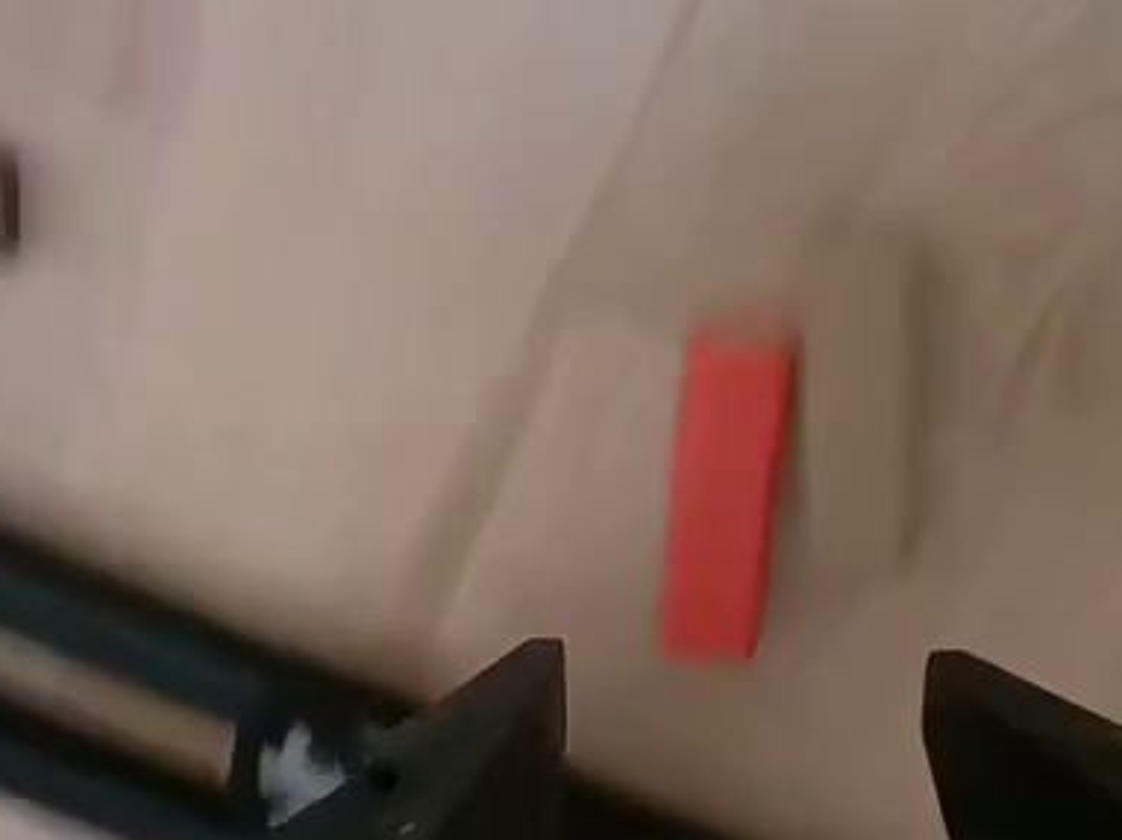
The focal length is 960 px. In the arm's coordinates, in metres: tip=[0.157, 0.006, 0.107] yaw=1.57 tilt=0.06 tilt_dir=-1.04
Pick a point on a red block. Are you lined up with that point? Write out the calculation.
Red block: pixel (726, 530)
Going straight down, the gripper lands at: (747, 453)
Offset right in the image ≈ -0.004 m
Offset up in the image ≈ -0.018 m
Image right, in the arm's axes = (cos(yaw), sin(yaw)) = (cos(1.57), sin(1.57)) = (0.001, 1.000)
Image up, in the arm's axes = (-sin(yaw), cos(yaw)) = (-1.000, 0.001)
Move = offset right · image right + offset up · image up = -0.004 · (0.001, 1.000) + (-0.018) · (-1.000, 0.001) = (0.018, -0.004) m
Target = tip + move = (0.157, 0.006) + (0.018, -0.004) = (0.175, 0.002) m
Distance to move = √(0.018² + (-0.004)²) = 0.018 m
Lined up (within 0.02 m)? 0.018 < 0.02, so yes
